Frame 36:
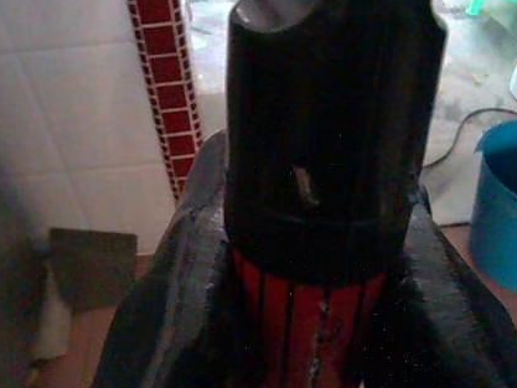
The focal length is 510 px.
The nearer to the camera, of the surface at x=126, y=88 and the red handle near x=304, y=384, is the red handle near x=304, y=384.
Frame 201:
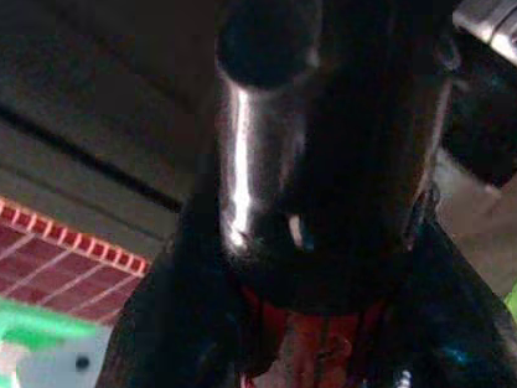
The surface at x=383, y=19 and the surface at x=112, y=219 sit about 23.0in from each other.
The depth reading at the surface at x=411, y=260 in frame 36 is 2.7in.
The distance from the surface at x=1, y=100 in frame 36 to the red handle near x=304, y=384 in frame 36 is 33.1in.
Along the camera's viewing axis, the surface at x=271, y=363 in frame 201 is 2.9in out.
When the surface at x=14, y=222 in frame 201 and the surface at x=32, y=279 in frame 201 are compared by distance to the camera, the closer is the surface at x=14, y=222 in frame 201.
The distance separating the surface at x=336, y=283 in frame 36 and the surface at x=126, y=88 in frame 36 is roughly 30.3in.
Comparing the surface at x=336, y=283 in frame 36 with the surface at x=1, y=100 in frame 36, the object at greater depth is the surface at x=1, y=100 in frame 36.
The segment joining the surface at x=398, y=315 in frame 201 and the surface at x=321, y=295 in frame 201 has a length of 0.5in.
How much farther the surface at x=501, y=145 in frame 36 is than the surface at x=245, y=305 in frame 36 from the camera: 34.3in.
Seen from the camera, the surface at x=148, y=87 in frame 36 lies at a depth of 30.5in.
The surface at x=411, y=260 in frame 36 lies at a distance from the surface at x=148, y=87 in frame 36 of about 29.6in.
